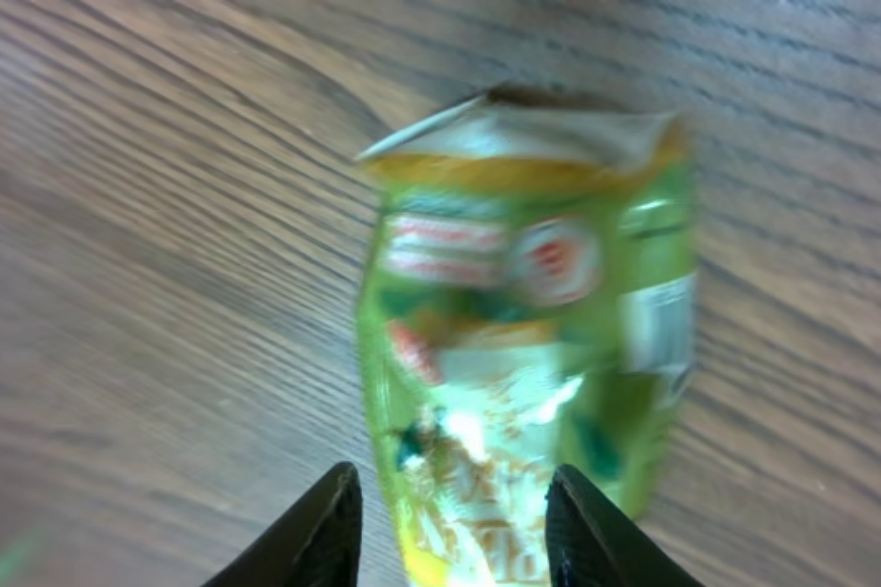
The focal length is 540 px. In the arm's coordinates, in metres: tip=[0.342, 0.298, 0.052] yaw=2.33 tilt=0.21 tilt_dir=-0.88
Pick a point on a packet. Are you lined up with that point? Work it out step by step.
Packet: at (525, 314)
Spot straight below the gripper: (470, 425)
Error right in the image ~ 0.009 m
Error up in the image ~ 0.023 m
Image right, in the arm's axes = (cos(yaw), sin(yaw)) = (cos(2.33), sin(2.33)) = (-0.688, 0.725)
Image up, in the arm's axes = (-sin(yaw), cos(yaw)) = (-0.725, -0.688)
Move = error right * image right + error up * image up = 0.009 * (-0.688, 0.725) + 0.023 * (-0.725, -0.688) = (-0.023, -0.009) m
Goal = tip + move = (0.342, 0.298) + (-0.023, -0.009) = (0.319, 0.289) m
Distance to move = sqrt((-0.023)**2 + (-0.009)**2) = 0.025 m
Lined up (within 0.02 m)? 0.025 >= 0.02, so no
